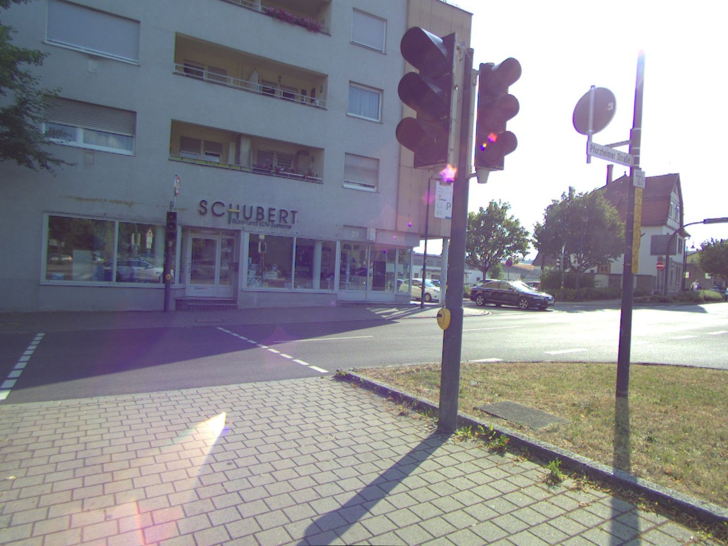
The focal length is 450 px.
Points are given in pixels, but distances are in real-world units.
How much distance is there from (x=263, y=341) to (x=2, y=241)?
30.1ft

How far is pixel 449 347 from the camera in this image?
4.27 m

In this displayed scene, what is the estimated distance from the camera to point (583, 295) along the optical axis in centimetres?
3584

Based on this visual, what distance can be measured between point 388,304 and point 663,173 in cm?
4042

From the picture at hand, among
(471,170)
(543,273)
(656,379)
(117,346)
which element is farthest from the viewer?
(543,273)

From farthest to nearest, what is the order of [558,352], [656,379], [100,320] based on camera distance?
[100,320], [558,352], [656,379]

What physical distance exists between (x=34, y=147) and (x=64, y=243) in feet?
26.8

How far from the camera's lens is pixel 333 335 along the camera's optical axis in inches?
420

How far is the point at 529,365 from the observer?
7027 millimetres

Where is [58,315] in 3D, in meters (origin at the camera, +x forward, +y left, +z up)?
(12.09, 8.35, -1.13)

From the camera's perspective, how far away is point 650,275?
139 feet

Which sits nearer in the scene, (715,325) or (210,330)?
(210,330)

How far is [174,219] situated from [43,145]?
4.05m

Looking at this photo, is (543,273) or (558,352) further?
(543,273)

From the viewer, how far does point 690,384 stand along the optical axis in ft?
20.1

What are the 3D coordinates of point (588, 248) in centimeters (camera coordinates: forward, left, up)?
(3710, -1841, 190)

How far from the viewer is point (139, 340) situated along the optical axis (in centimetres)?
925

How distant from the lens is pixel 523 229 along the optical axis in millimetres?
35815

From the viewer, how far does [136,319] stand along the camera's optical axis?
12350 mm

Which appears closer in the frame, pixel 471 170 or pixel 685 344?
pixel 471 170

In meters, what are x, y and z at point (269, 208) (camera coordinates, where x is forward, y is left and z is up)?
(16.42, 3.47, 2.28)

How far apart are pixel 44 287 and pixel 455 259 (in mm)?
13741

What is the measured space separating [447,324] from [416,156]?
1531 millimetres
